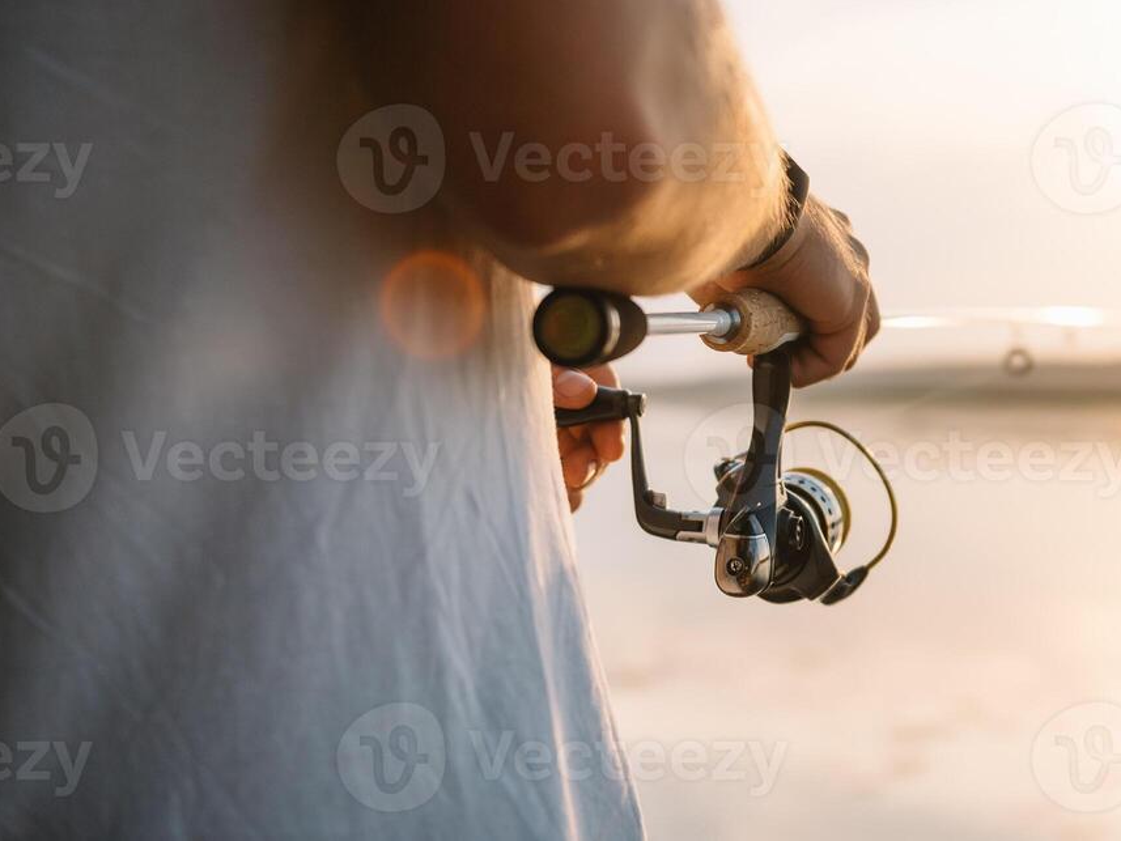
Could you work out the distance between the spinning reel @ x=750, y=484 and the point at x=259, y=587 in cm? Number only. 41.9
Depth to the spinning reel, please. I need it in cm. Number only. 100.7
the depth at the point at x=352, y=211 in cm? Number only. 63.3
